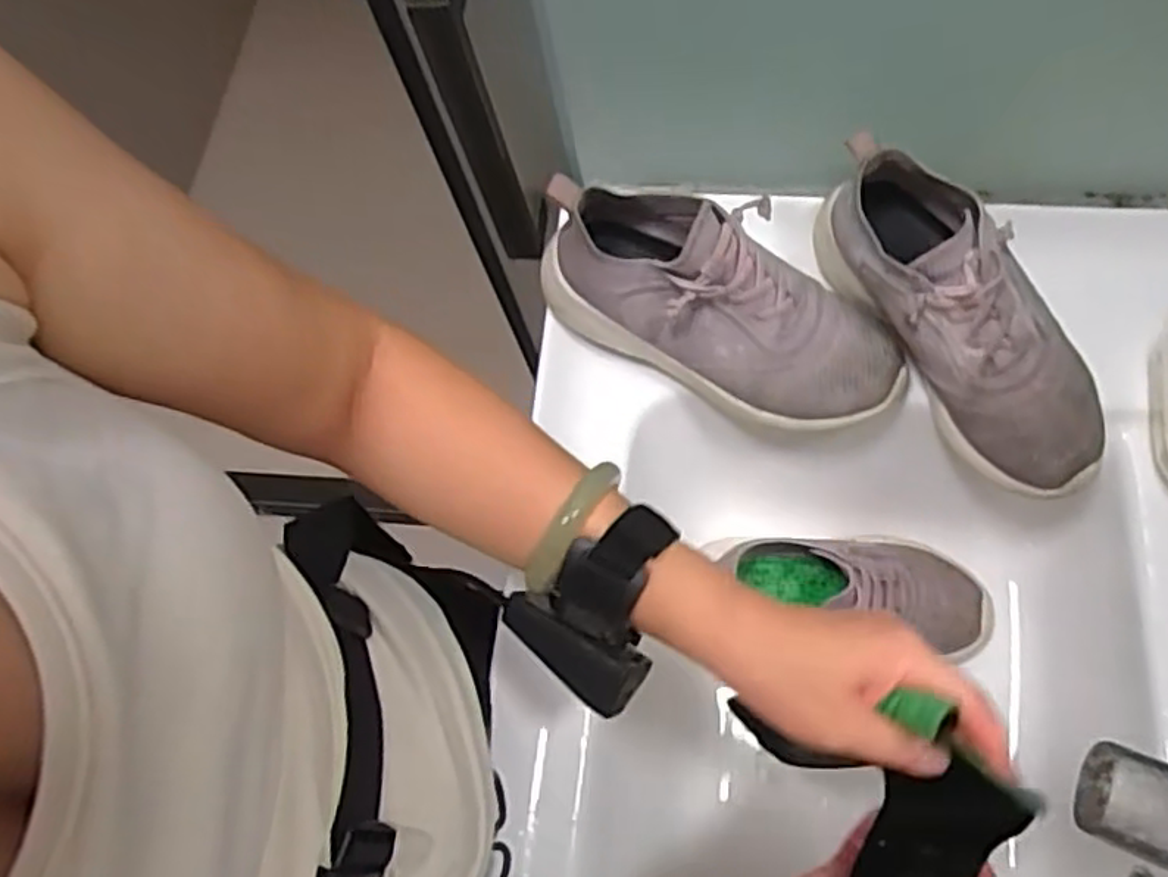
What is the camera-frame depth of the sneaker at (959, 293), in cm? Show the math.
Edges: (847, 142), (1093, 473)
Physical size across the view ≈ 24.1 cm
Size in the image = √((1093 - 847)² + (473 - 142)²) = 412 px
Focal length ≈ 880 px
Depth = focal length × physical size / size in the image = 880 × 24.1 / 412 = 51.5 cm
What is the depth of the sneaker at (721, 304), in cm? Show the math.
Edges: (547, 194), (906, 383)
Physical size across the view ≈ 23.9 cm
Size in the image = √((906 - 547)² + (383 - 194)²) = 406 px
Depth = focal length × physical size / size in the image = 880 × 23.9 / 406 = 51.8 cm
